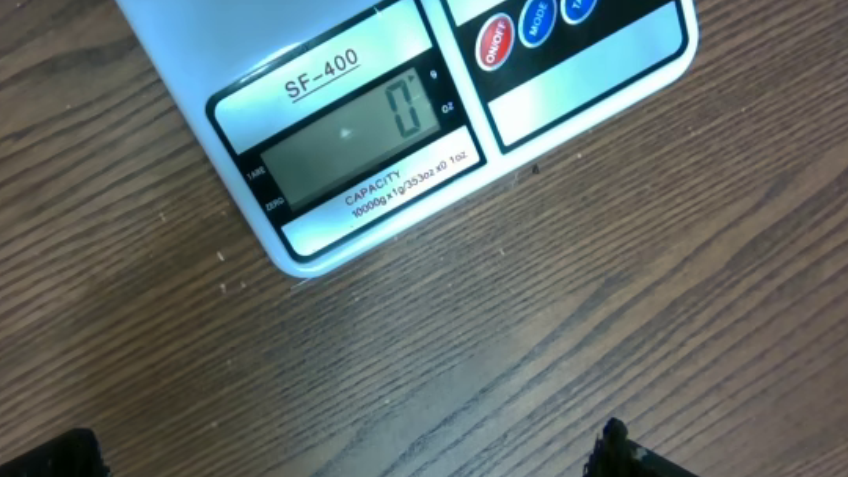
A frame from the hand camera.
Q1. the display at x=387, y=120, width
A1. Around 1.9cm across.

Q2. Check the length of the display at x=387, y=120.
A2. close to 5.1cm

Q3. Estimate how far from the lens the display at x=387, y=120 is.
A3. Maybe 15.0cm.

